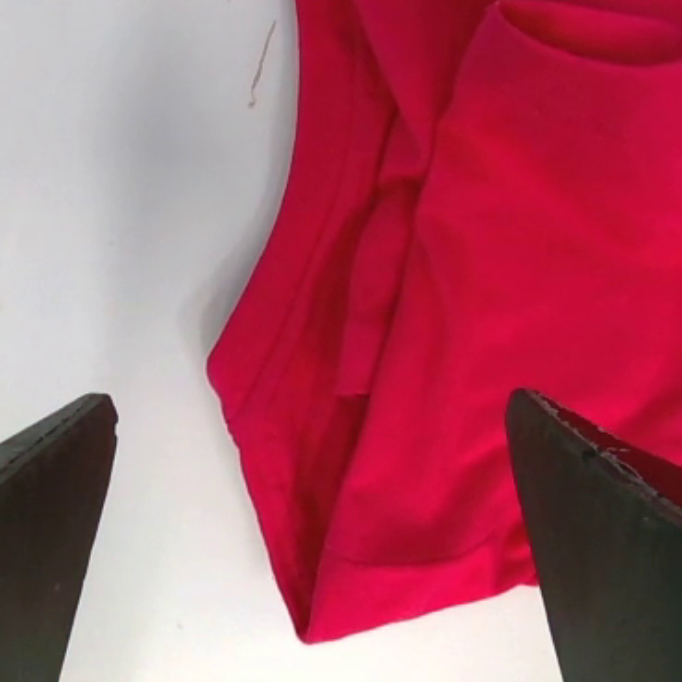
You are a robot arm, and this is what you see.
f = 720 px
the red cloth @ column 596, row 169 forward distance from tips along the gripper's pointing direction (centimeters) = 8.0
sideways offset of the red cloth from fingertips (centimeters) = right by 8.0
